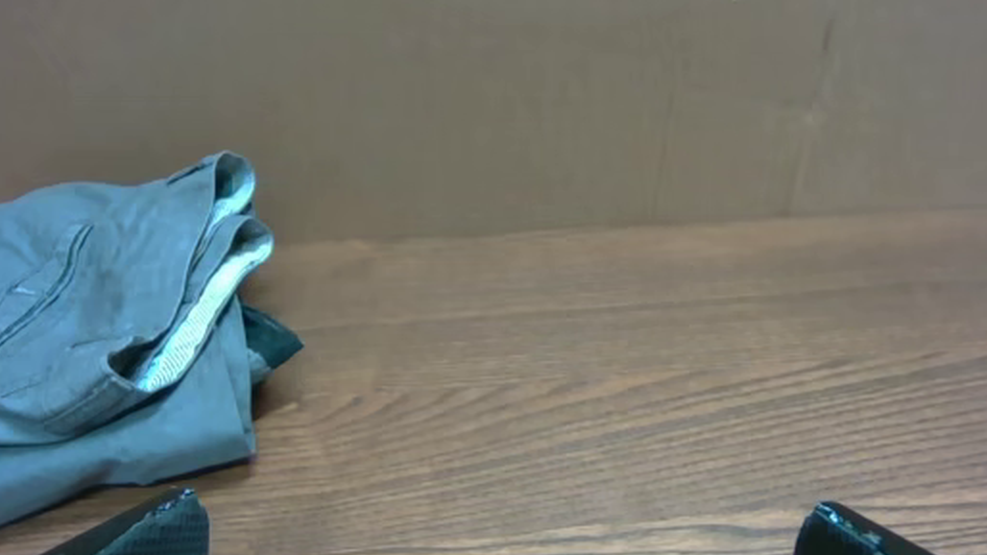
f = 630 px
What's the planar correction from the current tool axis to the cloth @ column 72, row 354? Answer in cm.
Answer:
left by 22.4 centimetres, then down by 9.1 centimetres
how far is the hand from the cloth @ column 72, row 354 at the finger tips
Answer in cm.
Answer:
31.6 centimetres
